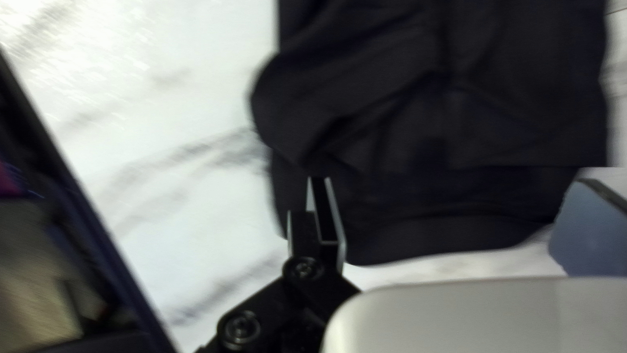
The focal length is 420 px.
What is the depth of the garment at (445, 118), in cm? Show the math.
Actual size ≈ 27.9 cm
Endpoints: (254, 118), (606, 118)
Size in pixels = 606 − 254 = 352 px
Distance = focal length × actual size / size in pixels = 420 × 27.9 / 352 = 33.3 cm
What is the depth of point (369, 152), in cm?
32.5
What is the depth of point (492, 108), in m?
0.32
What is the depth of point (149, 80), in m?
0.32
